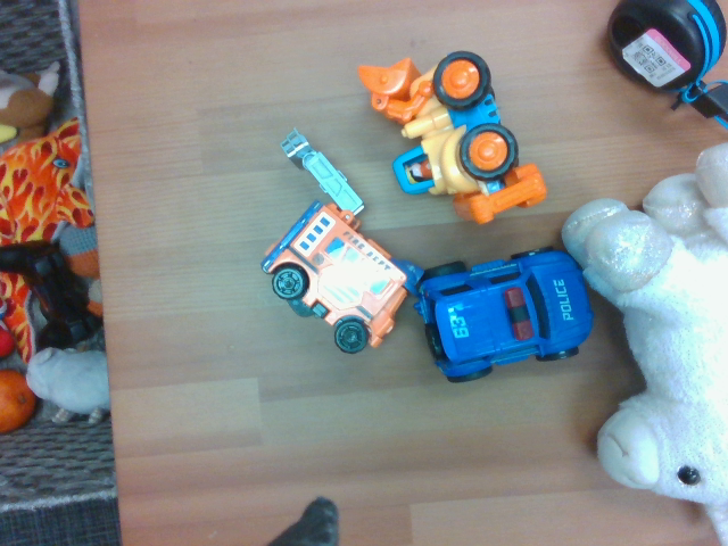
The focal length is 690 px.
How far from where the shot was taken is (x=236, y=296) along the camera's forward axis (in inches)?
16.93

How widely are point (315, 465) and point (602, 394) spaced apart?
0.590 feet

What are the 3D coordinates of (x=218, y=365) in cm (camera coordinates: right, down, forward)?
(-9.1, 6.2, 42.9)

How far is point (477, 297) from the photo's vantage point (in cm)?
37.5

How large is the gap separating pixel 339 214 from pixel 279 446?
149 millimetres

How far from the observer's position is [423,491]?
0.422 meters

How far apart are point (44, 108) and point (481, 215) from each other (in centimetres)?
60.1

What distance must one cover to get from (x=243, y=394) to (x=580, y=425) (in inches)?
8.13

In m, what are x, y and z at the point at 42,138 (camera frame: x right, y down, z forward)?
(-0.365, -0.144, 0.788)

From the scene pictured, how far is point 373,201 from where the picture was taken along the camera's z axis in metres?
0.429

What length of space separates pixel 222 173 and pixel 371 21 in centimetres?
13.3

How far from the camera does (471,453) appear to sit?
0.422 m

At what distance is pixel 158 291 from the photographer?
43.2 cm

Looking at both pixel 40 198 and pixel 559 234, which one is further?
pixel 40 198

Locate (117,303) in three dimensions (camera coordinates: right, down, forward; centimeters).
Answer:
(-15.4, 2.3, 43.3)

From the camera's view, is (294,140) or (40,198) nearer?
(294,140)

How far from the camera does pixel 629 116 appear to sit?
0.426 m

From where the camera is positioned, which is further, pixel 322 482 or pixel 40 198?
pixel 40 198

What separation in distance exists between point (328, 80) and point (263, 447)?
232 millimetres

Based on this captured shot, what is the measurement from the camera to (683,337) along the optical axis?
35.1 cm

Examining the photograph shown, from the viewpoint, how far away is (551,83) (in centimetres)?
42.6
